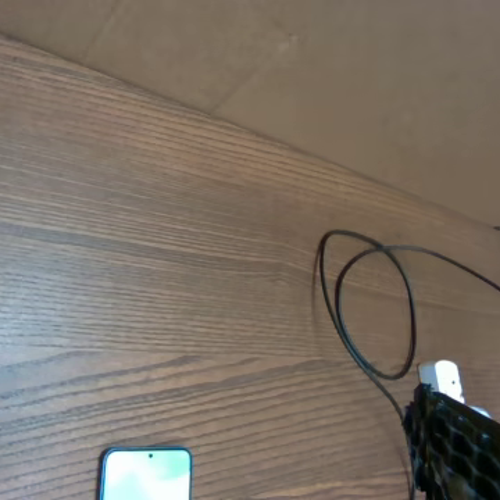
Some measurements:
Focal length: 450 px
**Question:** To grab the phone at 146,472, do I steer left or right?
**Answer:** left

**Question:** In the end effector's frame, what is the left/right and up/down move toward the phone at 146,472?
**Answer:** 4.1 cm left; 22.5 cm down

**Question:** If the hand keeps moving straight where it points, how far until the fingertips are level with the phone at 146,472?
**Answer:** 15.8 cm

